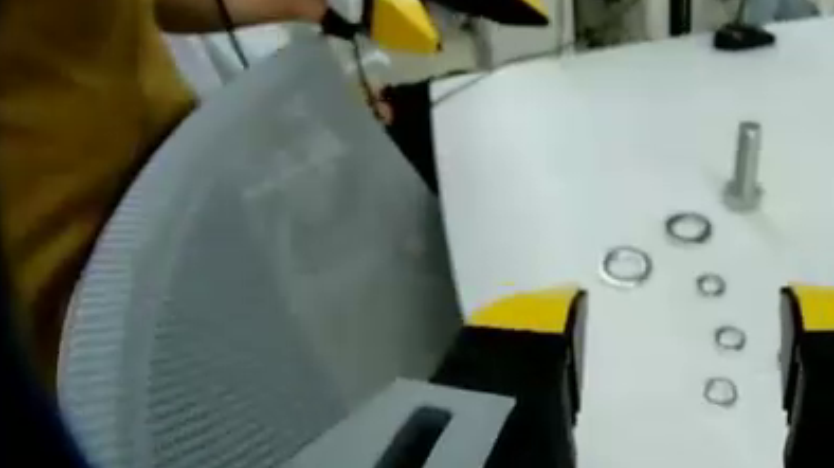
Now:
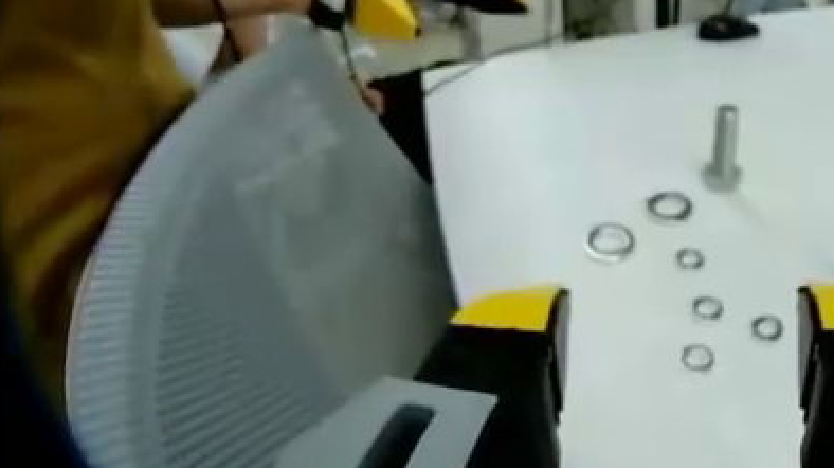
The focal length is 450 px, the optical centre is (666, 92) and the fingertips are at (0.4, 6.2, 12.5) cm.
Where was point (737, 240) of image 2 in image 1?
[760, 263]
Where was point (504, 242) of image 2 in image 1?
[516, 258]
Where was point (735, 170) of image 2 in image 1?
[756, 189]
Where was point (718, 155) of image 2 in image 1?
[739, 174]
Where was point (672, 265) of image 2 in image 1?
[691, 292]
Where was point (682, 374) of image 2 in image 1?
[703, 408]
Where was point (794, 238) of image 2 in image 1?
[816, 257]
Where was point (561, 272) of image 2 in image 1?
[577, 277]
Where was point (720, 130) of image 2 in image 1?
[742, 148]
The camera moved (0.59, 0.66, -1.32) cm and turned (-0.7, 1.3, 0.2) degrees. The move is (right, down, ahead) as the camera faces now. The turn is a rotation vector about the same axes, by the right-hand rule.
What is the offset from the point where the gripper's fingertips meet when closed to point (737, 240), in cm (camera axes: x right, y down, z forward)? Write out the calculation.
Match in image 1: (760, 263)
Lens distortion: too large to triangulate
Depth by eye ≈ 29.6 cm
Right of the camera ≈ 4.9 cm
Down from the camera ≈ 10.2 cm
From the fingertips = (right, down, depth) - fingertips = (4.9, 10.2, 29.6) - (0.4, 6.2, 12.5) = (4.5, 4.0, 17.1) cm
If I closed now, would that point be between the fingertips? no
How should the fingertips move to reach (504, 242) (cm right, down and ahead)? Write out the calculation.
Match in image 1: (516, 258)
Lens distortion: too large to triangulate
Depth by eye ≈ 28.8 cm
Right of the camera ≈ -11.3 cm
Down from the camera ≈ 10.5 cm
From the fingertips = (right, down, depth) - fingertips = (-11.3, 10.5, 28.8) - (0.4, 6.2, 12.5) = (-11.7, 4.3, 16.3) cm
If I closed now, would that point be between the fingertips? no
